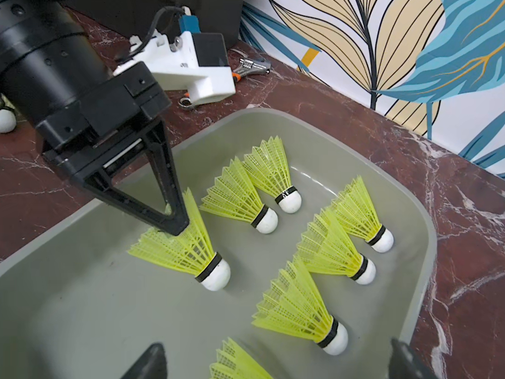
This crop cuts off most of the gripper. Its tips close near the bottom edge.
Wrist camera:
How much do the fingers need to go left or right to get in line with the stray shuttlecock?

31.3 cm to the left.

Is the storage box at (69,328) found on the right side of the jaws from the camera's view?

No.

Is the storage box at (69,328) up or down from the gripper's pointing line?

Down.

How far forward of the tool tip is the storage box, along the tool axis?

10.9 cm.

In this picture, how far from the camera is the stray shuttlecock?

35.1 cm.

